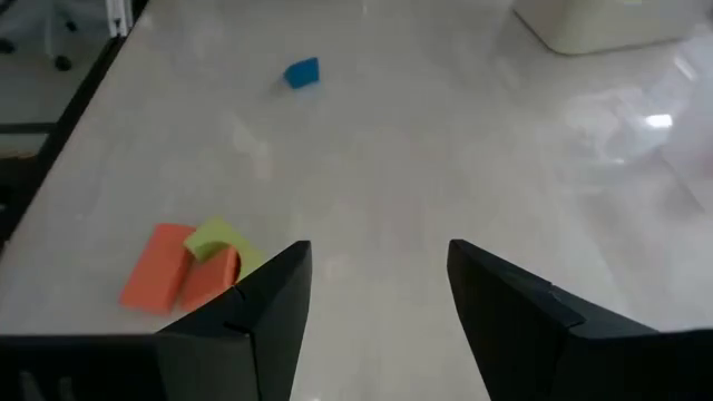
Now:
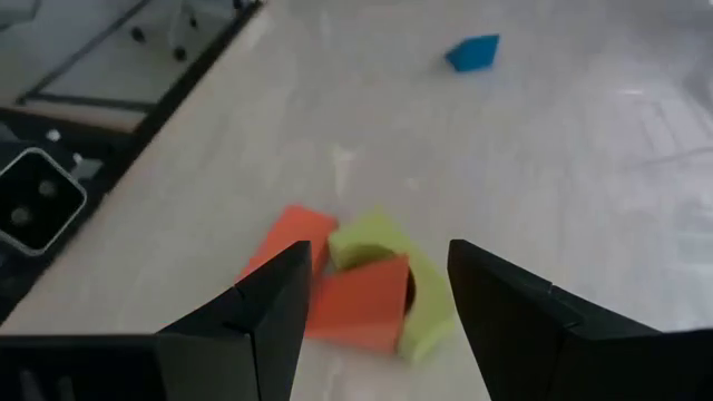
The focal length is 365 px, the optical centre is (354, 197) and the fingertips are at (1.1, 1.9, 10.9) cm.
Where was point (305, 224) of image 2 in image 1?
[173, 235]
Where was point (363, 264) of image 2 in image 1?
[211, 257]
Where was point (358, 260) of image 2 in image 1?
[209, 253]
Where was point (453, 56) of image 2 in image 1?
[288, 76]
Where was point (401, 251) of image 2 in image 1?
[235, 243]
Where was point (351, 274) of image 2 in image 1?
[204, 265]
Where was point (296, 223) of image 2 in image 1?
[168, 236]
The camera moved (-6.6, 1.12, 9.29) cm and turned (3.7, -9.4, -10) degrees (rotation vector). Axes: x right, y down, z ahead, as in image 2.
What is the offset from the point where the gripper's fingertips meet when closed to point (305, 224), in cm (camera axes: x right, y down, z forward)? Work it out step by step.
In image 1: (173, 235)
Lens distortion: small
With the camera's turn undone = (173, 235) rotated by (-3.7, 9.4, 10) degrees = (236, 230)
Parallax in x = 236 - 305 = -69 px
Pixels from centre = 236 - 354 = -118 px
Depth = (focal length * move right - pixels from centre * move ahead) / parallax = (365 * (-6.6) - (-118) * 9.29) / (-69) = (-2409 - (-1096.22)) / (-69) = -1312.78 / (-69) = 19.0 cm
Right of the camera = (x - centre x) * depth / focal length = (305 - 354) * 19.0 / 365 = -2.6 cm
Down from the camera = (y - centre y) * depth / focal length = (224 - 197) * 19.0 / 365 = 1.4 cm
From the fingertips = (right, down, depth) - fingertips = (-2.6, 1.4, 19.0) - (1.1, 1.9, 10.9) = (-3.7, -0.5, 8.1) cm
Between the fingers? no
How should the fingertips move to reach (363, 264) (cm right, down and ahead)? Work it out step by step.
In image 1: (211, 257)
Lens distortion: small
With the camera's turn undone = (211, 257) rotated by (-3.7, 9.4, 10) degrees = (265, 258)
Parallax in x = 265 - 363 = -98 px
Pixels from centre = 265 - 354 = -89 px
Depth = (focal length * move right - pixels from centre * move ahead) / parallax = (365 * (-6.6) - (-89) * 9.29) / (-98) = (-2409 - (-826.81)) / (-98) = -1582.19 / (-98) = 16.1 cm
Right of the camera = (x - centre x) * depth / focal length = (363 - 354) * 16.1 / 365 = 0.4 cm
Down from the camera = (y - centre y) * depth / focal length = (264 - 197) * 16.1 / 365 = 3.0 cm
From the fingertips = (right, down, depth) - fingertips = (0.4, 3.0, 16.1) - (1.1, 1.9, 10.9) = (-0.7, 1.1, 5.2) cm
Between the fingers? no
